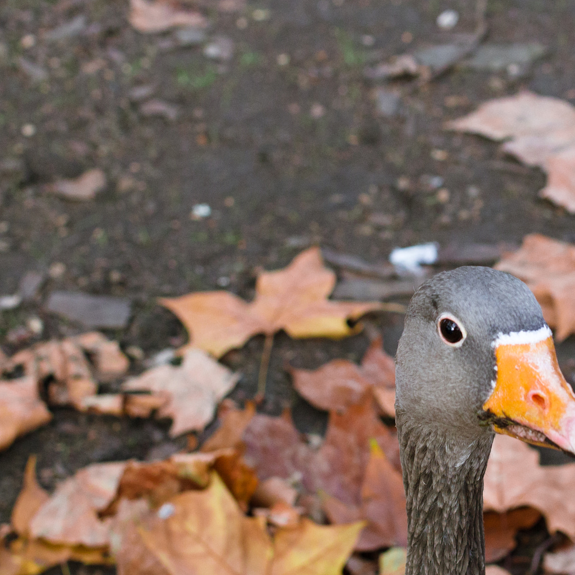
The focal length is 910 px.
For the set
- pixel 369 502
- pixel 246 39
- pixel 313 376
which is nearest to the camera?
pixel 369 502

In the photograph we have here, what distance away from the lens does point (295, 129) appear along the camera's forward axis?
13.0 ft

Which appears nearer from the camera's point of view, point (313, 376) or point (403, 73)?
point (313, 376)

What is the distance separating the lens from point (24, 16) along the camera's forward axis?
4.52 m

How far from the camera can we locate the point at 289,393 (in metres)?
3.08

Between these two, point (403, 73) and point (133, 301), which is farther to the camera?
point (403, 73)

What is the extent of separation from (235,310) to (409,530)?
1645mm

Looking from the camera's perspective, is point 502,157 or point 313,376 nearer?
point 313,376

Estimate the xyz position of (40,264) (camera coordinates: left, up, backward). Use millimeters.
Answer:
(951, 89, -3500)

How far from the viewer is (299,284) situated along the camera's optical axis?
3207mm

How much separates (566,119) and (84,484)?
242 cm

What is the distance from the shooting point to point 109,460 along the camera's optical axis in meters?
2.89

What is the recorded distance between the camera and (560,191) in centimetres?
352

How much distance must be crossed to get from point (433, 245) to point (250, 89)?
124 centimetres

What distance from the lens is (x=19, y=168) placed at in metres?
3.79

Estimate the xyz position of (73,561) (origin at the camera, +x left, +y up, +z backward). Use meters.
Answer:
(0.64, -0.81, -2.66)

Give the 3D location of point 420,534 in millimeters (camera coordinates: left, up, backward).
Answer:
(-229, -425, -1560)

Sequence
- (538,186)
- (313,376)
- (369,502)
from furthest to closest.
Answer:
(538,186) > (313,376) > (369,502)

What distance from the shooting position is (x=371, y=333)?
323 cm

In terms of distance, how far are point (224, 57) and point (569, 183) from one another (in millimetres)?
1715

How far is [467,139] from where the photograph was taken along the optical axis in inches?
153

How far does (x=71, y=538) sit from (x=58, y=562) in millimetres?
125

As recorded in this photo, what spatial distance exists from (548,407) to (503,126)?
277 centimetres
